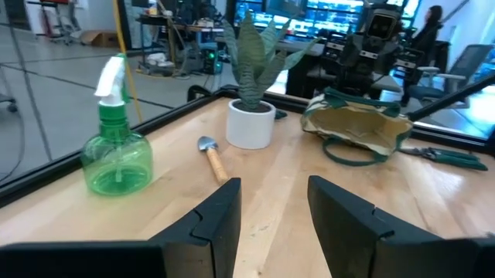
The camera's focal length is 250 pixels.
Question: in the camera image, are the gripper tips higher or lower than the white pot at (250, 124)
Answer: Lower

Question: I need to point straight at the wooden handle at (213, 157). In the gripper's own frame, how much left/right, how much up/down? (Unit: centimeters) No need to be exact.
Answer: Left: 7 cm, then down: 11 cm

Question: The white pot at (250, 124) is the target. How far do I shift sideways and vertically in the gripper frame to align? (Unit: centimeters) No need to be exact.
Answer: Left: 1 cm, then down: 7 cm

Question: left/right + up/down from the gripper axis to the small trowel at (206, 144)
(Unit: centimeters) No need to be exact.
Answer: Left: 9 cm, then down: 11 cm

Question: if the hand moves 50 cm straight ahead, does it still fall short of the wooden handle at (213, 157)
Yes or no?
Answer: No

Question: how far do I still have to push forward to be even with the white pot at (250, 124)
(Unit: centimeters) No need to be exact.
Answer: Approximately 35 cm

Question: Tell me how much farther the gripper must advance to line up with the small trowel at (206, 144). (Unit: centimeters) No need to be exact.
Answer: Approximately 34 cm

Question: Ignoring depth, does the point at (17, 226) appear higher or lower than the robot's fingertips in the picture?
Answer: Lower

